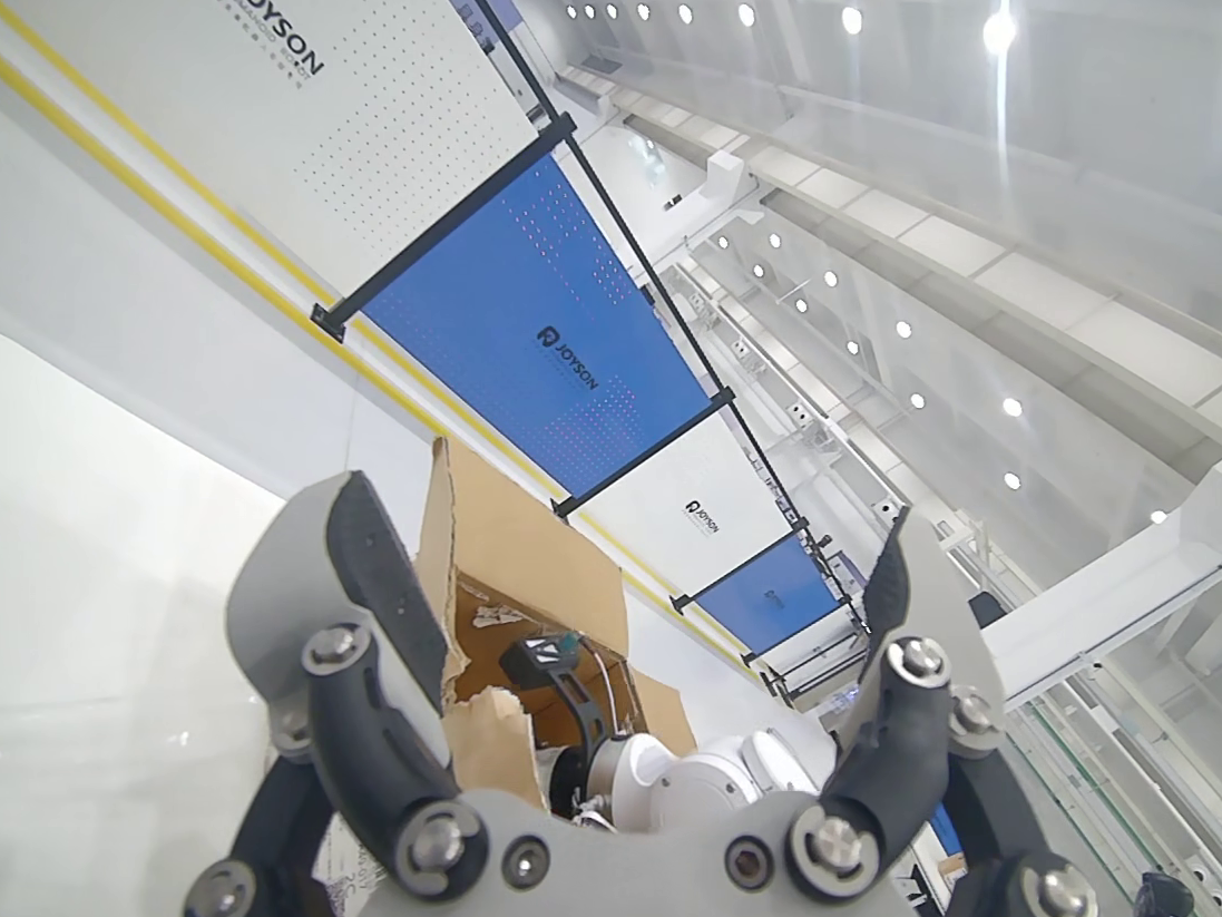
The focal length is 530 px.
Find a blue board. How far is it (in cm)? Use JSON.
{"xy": [525, 314], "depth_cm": 223.0}
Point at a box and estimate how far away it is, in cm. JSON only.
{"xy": [500, 572], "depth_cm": 48.1}
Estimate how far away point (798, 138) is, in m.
9.51
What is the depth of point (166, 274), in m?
1.39
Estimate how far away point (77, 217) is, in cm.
121.1
